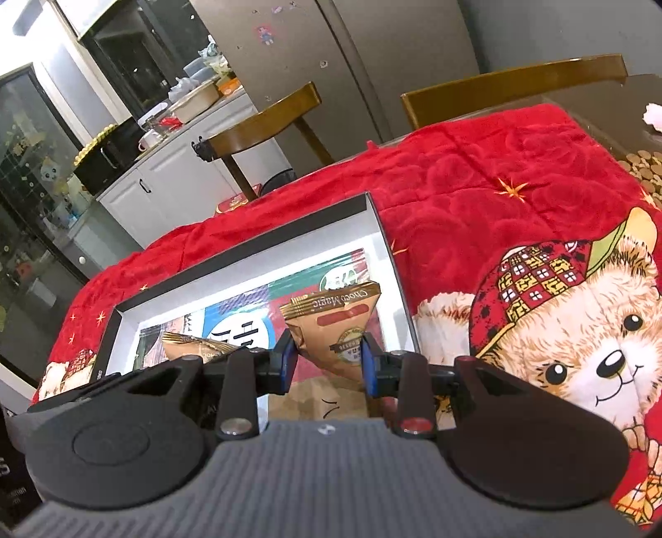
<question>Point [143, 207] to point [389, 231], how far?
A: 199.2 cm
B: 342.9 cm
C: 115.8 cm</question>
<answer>A: 199.2 cm</answer>
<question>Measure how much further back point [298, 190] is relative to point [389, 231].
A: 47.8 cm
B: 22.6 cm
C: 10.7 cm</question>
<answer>C: 10.7 cm</answer>
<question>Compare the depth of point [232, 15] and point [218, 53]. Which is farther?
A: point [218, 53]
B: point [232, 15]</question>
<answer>A: point [218, 53]</answer>
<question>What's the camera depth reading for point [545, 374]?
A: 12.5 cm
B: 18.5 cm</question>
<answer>A: 12.5 cm</answer>
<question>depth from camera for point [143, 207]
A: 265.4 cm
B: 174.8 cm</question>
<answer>B: 174.8 cm</answer>
